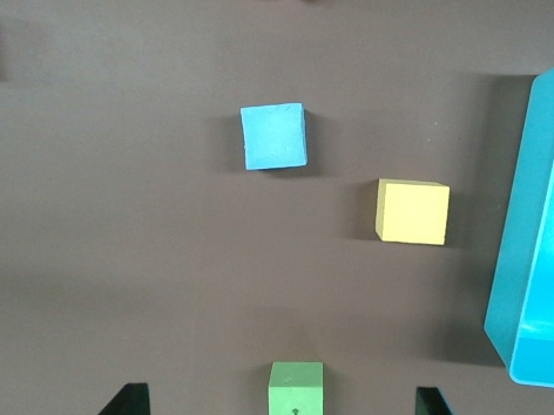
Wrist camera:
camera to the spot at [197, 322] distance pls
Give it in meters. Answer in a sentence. From the lens, the spot at [197, 322] is about 0.550 m away.
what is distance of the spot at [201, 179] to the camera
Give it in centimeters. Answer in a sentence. The spot at [201, 179] sits 52.6 cm from the camera.
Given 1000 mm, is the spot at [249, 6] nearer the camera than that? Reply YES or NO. YES
